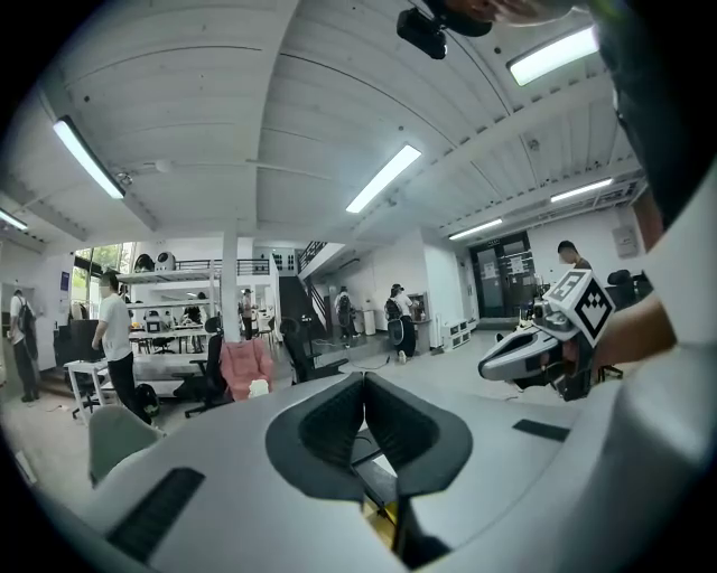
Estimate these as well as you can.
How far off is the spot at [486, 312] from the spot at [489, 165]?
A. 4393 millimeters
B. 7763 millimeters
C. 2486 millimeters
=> A.
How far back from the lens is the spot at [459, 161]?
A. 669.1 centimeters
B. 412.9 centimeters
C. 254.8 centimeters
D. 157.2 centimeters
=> D.
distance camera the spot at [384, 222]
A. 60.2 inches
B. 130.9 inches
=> B.
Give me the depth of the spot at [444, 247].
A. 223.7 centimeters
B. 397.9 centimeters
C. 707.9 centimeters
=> B.
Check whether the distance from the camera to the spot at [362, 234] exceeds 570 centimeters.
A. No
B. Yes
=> A.
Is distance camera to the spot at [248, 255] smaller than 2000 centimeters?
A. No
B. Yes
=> B.
